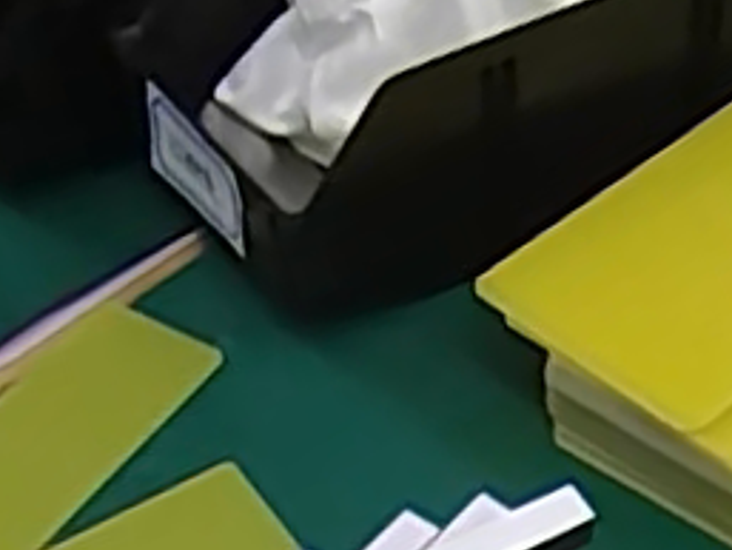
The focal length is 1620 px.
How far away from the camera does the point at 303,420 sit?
16.12 inches

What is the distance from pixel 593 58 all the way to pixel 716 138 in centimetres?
4.2

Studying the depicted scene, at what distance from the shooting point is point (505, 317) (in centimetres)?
39.1

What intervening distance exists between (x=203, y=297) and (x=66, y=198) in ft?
0.248

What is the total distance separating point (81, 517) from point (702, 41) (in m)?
0.204

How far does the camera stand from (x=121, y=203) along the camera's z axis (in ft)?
1.573

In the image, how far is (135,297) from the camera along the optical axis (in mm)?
452

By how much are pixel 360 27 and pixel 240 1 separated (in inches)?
1.63

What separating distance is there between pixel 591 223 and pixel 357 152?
0.208ft

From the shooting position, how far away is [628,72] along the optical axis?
0.428m

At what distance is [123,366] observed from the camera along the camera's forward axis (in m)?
0.431

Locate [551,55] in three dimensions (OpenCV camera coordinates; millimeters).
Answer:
(47, -56, 411)

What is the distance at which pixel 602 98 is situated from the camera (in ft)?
1.411

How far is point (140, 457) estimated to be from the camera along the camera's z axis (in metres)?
0.406

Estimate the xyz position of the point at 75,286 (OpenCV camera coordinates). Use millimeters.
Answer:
(-81, 3, 459)

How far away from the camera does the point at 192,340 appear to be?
433 millimetres

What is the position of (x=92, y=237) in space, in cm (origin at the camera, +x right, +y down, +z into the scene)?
(-7.8, -1.1, 47.0)
